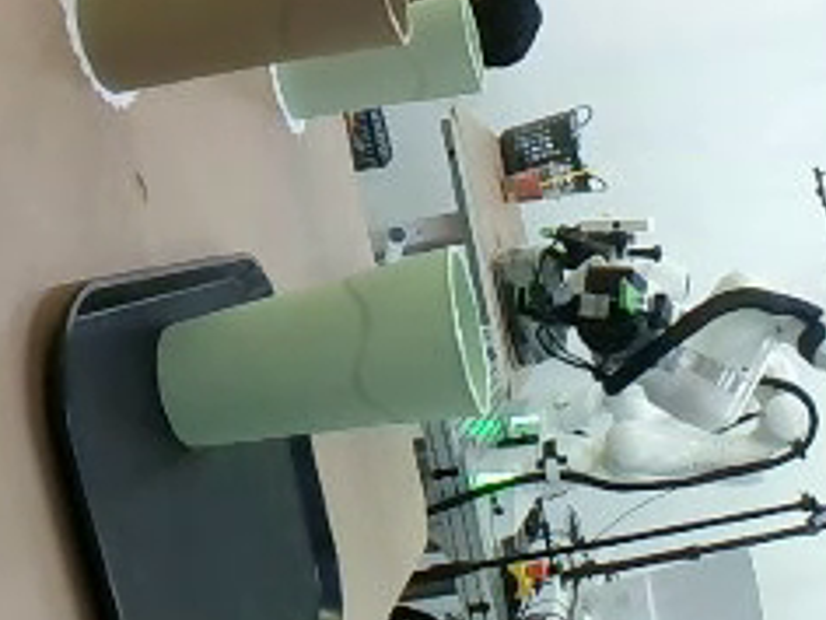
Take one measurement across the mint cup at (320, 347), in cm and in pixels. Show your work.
True size ≈ 6.9 cm
Edge pixels: (313, 288), (330, 427)
Size in pixels = sqrt((330 - 313)^2 + (427 - 288)^2) = 140 px
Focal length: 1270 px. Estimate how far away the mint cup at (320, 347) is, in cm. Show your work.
Distance from the camera = focal length * true size / size in pixels = 1270 * 6.9 / 140 = 62.6 cm
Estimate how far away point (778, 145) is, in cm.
365.3
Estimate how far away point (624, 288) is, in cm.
124.3
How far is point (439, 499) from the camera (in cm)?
253.9
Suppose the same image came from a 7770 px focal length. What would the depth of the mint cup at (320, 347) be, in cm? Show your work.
Distance from the camera = focal length * true size / size in pixels = 7770 * 6.9 / 140 = 382.9 cm
